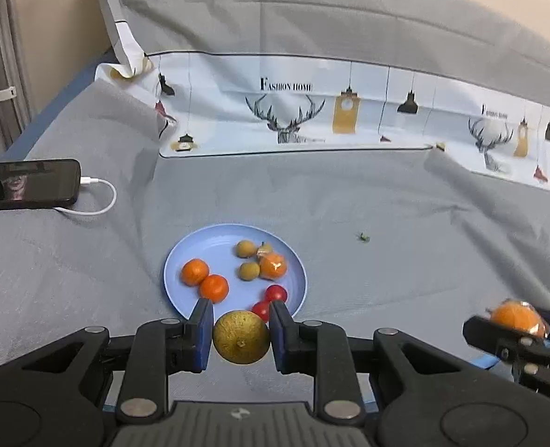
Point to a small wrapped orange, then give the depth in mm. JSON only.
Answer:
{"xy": [273, 266], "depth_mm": 484}

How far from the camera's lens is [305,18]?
67.4cm

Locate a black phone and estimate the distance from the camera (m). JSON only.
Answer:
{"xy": [19, 185], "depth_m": 0.318}

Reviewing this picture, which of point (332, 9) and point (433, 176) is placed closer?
point (332, 9)

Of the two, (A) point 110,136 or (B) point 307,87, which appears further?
(B) point 307,87

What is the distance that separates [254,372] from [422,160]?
2.077 ft

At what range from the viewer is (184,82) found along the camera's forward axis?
0.700m

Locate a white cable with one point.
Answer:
(114, 194)

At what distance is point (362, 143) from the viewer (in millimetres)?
799

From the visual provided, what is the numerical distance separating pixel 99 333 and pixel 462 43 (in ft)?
3.195

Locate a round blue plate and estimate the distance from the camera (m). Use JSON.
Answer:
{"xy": [206, 245], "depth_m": 0.515}

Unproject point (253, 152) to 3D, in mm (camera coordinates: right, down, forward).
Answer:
(-44, -151, 726)

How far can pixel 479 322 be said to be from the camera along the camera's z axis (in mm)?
171

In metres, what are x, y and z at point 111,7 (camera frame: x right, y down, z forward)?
(-0.302, -0.415, 0.514)

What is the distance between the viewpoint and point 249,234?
0.537 m

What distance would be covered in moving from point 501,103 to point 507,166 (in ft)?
0.630

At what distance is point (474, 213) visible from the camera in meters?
0.691

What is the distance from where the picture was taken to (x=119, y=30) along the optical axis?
20.07 inches

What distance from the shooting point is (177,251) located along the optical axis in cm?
48.2

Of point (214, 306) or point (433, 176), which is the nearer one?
point (214, 306)

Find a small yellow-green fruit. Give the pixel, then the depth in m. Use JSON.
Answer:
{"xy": [242, 338], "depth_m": 0.121}

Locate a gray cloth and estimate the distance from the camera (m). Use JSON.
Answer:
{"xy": [392, 238], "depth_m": 0.608}

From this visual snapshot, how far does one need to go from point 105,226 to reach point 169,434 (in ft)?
1.290
